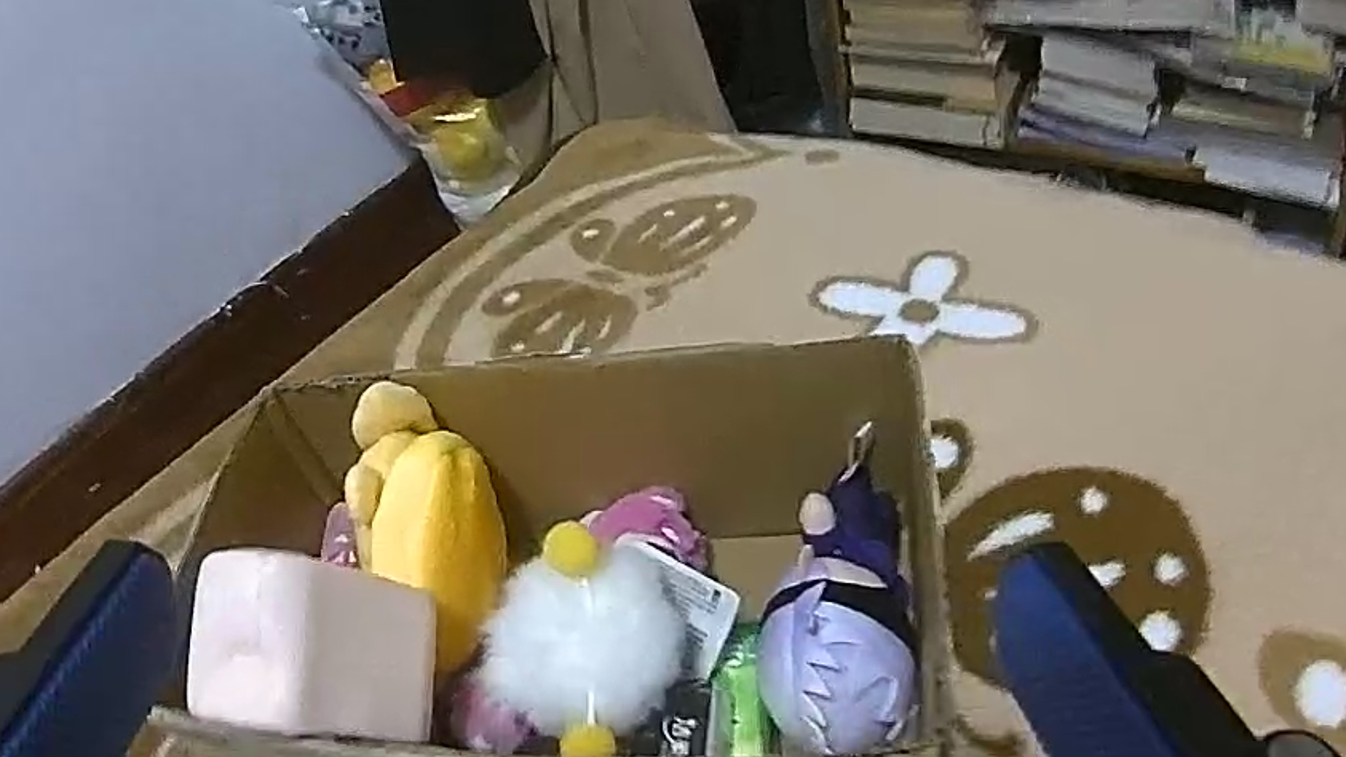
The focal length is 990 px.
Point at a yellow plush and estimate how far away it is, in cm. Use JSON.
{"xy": [425, 508], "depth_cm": 31.7}
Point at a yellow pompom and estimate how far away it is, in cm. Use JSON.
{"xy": [567, 545], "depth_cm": 27.6}
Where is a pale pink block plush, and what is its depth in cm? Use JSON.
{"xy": [300, 646], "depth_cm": 24.5}
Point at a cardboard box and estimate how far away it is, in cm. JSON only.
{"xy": [744, 430], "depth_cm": 34.5}
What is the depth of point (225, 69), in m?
1.224
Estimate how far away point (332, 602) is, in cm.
25.9
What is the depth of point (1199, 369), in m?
0.398
